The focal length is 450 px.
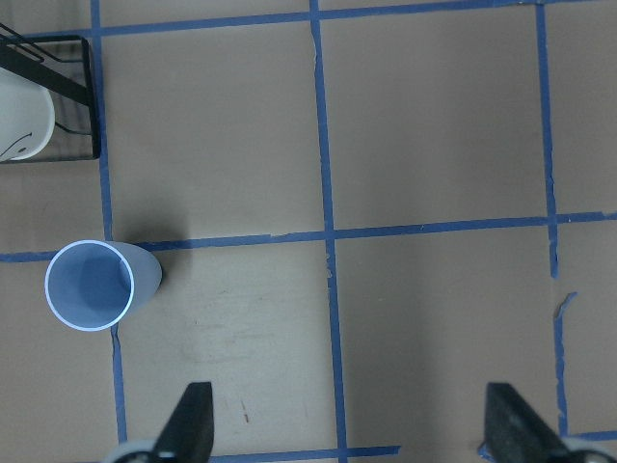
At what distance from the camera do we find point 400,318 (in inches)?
19.11

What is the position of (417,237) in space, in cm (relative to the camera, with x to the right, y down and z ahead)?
(11.6, 0.5, 48.4)

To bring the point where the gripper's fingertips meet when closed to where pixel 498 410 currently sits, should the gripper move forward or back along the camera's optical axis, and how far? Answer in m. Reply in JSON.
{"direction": "back", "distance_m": 0.025}

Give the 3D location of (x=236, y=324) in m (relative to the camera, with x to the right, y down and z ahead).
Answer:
(-0.081, 0.100, 0.488)

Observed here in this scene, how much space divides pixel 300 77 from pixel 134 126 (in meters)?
0.189

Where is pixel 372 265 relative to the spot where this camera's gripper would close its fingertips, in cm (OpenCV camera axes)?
(5.4, -2.2, 32.5)

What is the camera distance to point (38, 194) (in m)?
0.491

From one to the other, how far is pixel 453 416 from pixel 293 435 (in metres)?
0.175

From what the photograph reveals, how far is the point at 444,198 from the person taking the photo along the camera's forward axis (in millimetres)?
483

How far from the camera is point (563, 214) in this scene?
1.578 ft

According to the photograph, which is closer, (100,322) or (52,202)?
(100,322)

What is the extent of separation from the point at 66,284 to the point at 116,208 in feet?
0.355

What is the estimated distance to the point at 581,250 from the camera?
0.481m

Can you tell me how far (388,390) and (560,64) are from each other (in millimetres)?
398

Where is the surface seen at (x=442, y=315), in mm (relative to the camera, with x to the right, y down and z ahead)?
(142, 89, 485)

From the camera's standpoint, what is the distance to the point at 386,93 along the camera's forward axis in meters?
0.483

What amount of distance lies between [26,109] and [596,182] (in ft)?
1.840

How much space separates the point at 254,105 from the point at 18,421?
43.5 centimetres

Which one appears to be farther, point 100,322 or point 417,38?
point 417,38

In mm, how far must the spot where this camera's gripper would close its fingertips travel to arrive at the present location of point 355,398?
351

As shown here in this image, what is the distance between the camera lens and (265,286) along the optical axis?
48.7 centimetres

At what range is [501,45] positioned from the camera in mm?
481

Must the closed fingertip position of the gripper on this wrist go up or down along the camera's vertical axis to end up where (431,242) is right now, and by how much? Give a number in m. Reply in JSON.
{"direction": "up", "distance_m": 0.047}

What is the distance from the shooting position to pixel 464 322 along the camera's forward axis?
484 mm
